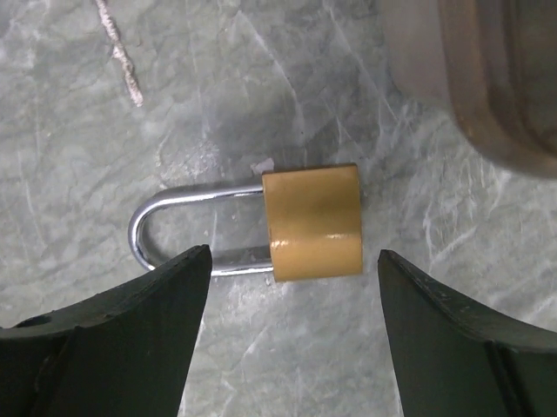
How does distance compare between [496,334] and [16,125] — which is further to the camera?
[16,125]

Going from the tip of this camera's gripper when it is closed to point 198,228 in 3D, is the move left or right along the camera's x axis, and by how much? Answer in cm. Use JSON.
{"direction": "left", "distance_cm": 4.7}

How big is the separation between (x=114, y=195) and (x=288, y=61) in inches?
4.26

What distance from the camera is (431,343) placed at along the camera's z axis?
8.2 centimetres

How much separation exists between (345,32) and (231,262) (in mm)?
127

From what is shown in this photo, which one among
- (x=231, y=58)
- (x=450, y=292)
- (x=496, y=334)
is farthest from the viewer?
(x=231, y=58)

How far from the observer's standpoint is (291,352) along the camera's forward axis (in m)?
0.218

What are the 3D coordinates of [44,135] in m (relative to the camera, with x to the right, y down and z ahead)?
(-0.111, -0.035, 0.188)

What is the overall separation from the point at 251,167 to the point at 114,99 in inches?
2.76

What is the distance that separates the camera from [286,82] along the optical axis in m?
0.176

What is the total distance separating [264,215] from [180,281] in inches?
3.27

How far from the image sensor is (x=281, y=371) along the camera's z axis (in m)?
0.222

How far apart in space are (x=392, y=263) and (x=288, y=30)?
115mm

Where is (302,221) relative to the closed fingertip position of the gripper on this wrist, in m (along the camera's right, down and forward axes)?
(0.005, -0.012, 0.030)

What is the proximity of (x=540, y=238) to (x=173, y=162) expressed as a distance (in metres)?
0.198

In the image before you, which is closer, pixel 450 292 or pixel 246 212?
pixel 450 292

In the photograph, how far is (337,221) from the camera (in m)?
0.178

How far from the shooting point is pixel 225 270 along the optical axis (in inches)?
8.03

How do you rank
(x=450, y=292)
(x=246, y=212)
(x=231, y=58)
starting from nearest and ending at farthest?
(x=450, y=292)
(x=231, y=58)
(x=246, y=212)

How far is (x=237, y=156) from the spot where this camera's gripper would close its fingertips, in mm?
64

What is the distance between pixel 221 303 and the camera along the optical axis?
210mm

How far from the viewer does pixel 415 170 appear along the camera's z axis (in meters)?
0.185

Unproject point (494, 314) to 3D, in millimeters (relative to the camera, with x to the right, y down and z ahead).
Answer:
(48, 24, 79)

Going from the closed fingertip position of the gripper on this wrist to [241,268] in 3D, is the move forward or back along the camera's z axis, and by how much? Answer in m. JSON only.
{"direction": "forward", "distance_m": 0.054}

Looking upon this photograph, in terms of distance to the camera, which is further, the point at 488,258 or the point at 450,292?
the point at 488,258

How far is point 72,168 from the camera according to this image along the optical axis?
0.628ft

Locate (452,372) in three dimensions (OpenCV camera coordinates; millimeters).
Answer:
(34, 32, 70)
